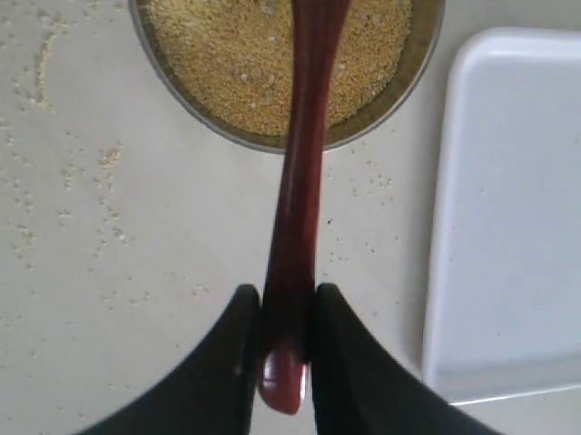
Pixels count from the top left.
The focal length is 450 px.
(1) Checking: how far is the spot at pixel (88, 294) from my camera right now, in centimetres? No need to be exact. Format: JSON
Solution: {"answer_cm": 27}
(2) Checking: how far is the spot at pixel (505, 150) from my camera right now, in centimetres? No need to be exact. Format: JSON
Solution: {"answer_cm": 30}
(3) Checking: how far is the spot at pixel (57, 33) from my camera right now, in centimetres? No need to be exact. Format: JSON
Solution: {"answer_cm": 23}
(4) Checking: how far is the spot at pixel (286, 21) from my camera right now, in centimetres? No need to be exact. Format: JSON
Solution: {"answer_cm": 22}
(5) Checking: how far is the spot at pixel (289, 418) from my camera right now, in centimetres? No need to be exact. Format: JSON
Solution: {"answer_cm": 31}
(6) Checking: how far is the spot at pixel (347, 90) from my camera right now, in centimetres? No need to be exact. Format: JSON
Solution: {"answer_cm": 23}
